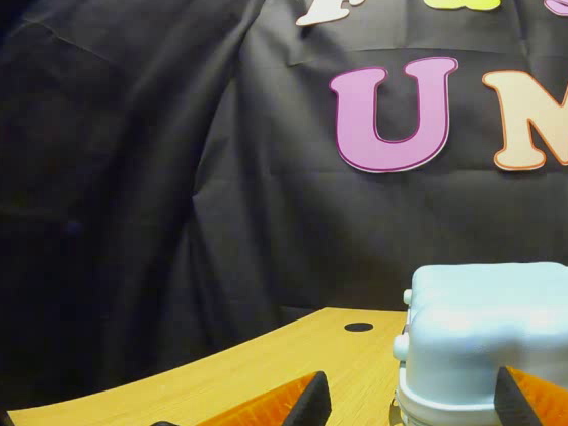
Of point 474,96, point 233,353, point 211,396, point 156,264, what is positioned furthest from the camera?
point 156,264

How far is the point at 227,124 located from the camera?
2.922ft

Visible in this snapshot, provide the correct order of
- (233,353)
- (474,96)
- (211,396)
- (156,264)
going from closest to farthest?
(211,396)
(233,353)
(474,96)
(156,264)

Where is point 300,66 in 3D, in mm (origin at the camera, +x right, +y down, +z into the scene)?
(9, -436, 792)

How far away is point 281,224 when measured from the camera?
78.9cm

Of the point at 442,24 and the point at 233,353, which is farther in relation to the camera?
the point at 442,24

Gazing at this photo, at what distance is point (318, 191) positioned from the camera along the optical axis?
738mm

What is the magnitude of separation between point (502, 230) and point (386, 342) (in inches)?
13.49

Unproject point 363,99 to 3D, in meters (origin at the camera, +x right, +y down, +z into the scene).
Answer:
(0.162, -0.296, 0.692)

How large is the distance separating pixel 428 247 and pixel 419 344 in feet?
1.744

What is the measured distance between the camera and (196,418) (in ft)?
0.838

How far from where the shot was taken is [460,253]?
0.570 meters

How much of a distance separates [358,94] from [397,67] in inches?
4.64

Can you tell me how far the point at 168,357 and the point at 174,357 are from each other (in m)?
0.019

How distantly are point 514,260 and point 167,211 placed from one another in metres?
0.833

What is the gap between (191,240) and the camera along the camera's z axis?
87.5 centimetres

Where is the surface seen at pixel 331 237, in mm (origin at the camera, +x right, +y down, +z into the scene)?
(106, 63, 725)

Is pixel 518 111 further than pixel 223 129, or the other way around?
pixel 223 129

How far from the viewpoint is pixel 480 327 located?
114 mm

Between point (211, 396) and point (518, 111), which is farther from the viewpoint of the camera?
point (518, 111)

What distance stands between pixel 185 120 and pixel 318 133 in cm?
39.7

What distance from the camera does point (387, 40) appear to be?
680 millimetres

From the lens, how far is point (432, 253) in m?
0.603
